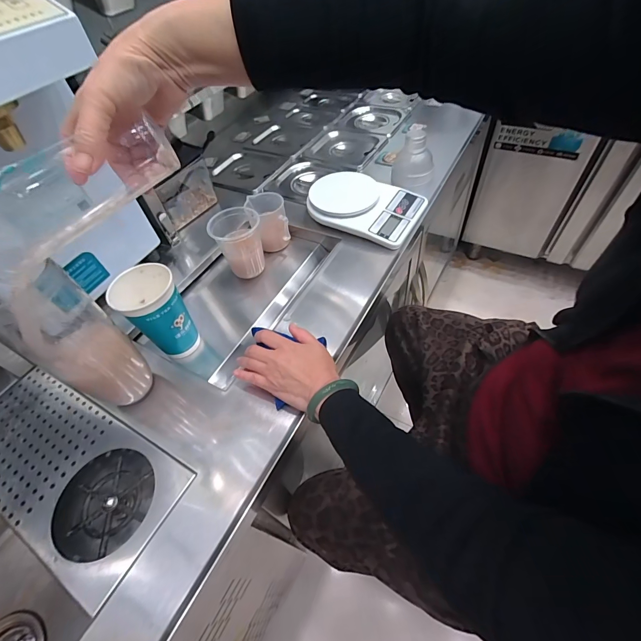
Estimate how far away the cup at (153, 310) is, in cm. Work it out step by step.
Edge pixels: (118, 275), (200, 344)
True size: about 15.9 cm
Size in pixels = sqrt((200 - 118)^2 + (344 - 275)^2) = 107 px
Focal length: about 340 px
Distance = focal length * true size / size in pixels = 340 * 15.9 / 107 = 50.5 cm
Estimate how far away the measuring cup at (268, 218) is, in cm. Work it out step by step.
Edge pixels: (261, 192), (278, 251)
True size: about 11.8 cm
Size in pixels = sqrt((278 - 261)^2 + (251 - 192)^2) = 61 px
Distance = focal length * true size / size in pixels = 340 * 11.8 / 61 = 65.8 cm
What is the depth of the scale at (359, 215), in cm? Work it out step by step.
Edge pixels: (310, 186), (415, 223)
True size: about 21.4 cm
Size in pixels = sqrt((415 - 310)^2 + (223 - 186)^2) = 111 px
Distance = focal length * true size / size in pixels = 340 * 21.4 / 111 = 65.5 cm
